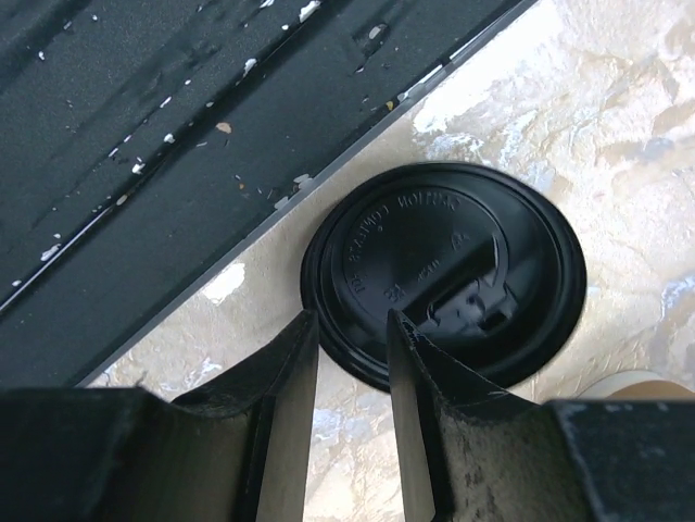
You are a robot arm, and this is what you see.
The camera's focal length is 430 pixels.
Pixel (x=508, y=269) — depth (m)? 0.154 m from the camera.
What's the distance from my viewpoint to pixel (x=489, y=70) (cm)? It's roughly 14.3 cm from the lens.
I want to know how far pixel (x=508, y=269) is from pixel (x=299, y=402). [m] They're about 0.093 m apart.
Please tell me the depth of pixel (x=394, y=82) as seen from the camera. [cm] 15.4 cm, roughly.
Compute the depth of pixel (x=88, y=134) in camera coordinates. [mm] 128 mm from the camera.
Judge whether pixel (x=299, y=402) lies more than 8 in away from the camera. no
